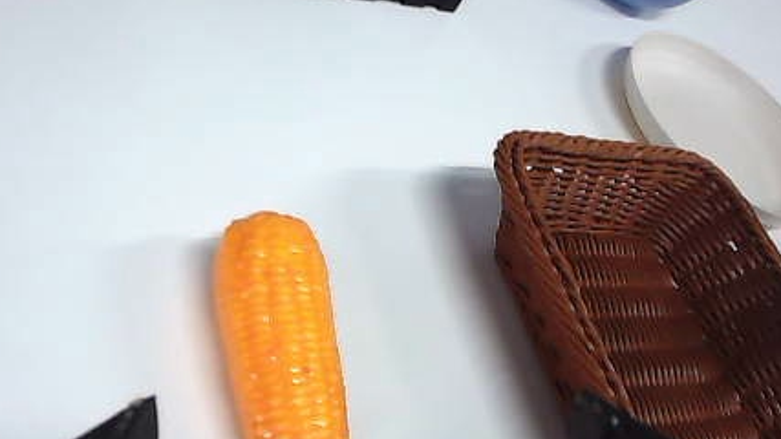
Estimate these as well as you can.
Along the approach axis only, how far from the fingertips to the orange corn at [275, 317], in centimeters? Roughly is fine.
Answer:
About 19 centimeters along the axis.
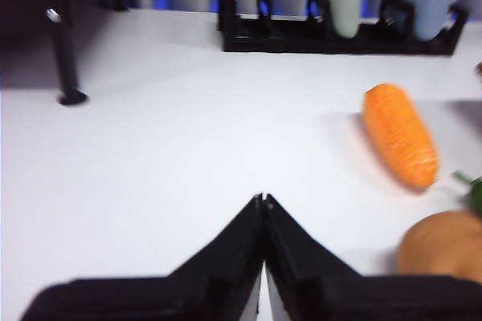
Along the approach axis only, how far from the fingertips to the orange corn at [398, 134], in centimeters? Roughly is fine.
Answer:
About 19 centimeters along the axis.
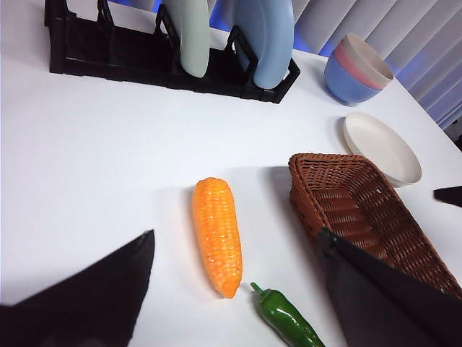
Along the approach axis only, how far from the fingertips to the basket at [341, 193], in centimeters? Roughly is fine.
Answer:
About 37 centimeters along the axis.
